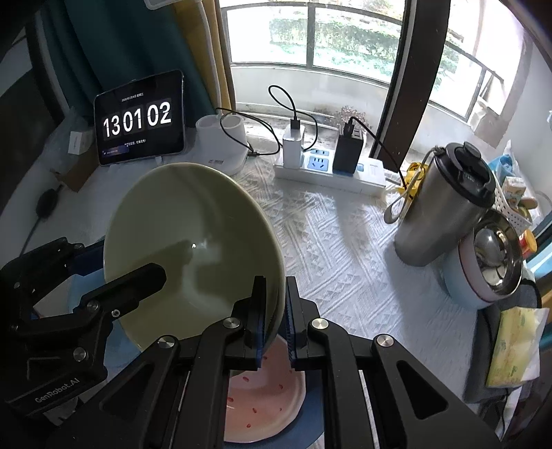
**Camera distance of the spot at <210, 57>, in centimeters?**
23.9 cm.

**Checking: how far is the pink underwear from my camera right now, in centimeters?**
Pink underwear not visible.

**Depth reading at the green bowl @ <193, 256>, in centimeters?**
15.3 cm.

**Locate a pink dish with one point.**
<266, 408>

